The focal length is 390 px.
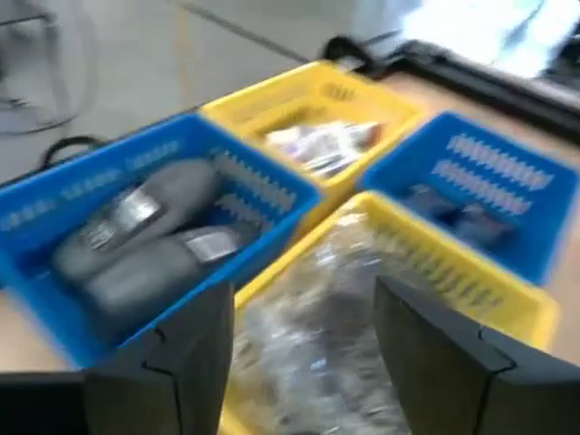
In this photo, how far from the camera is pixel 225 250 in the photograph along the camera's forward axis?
0.209 metres

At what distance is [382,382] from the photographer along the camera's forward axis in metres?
0.167

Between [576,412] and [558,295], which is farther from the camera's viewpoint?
[558,295]

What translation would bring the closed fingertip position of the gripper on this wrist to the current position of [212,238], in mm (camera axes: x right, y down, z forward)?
(-46, -9, 102)

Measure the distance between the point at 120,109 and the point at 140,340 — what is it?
1852mm

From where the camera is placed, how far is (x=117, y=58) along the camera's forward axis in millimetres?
2014

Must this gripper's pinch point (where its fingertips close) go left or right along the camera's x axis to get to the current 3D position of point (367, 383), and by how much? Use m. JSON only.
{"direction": "right", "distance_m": 0.030}

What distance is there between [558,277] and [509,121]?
0.250 metres

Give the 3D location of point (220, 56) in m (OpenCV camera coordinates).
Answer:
(-0.405, -0.933, 2.247)

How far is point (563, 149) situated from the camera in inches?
17.44

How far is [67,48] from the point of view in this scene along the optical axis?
78.87 inches

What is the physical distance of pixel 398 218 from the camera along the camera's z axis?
22.2 centimetres

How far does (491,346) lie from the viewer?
69 millimetres

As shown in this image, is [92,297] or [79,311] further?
[79,311]

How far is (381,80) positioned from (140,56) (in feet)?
6.457

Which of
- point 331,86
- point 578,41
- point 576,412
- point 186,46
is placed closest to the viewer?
point 576,412

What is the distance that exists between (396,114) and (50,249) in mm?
279

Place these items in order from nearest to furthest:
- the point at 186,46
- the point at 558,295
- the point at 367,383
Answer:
1. the point at 367,383
2. the point at 558,295
3. the point at 186,46

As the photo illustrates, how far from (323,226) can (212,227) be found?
6.3 cm

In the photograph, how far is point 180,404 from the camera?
60mm

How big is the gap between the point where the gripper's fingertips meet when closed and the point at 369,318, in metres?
0.092

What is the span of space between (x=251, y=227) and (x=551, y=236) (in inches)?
7.29

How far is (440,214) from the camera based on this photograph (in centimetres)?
30.0

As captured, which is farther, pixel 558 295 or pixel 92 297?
pixel 558 295

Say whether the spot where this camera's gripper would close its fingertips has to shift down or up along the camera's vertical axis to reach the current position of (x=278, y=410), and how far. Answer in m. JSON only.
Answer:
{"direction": "down", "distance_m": 0.059}

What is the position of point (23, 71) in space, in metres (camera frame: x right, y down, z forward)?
(-1.266, -0.692, 1.771)

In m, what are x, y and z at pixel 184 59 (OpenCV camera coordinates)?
(-0.587, -0.873, 2.134)
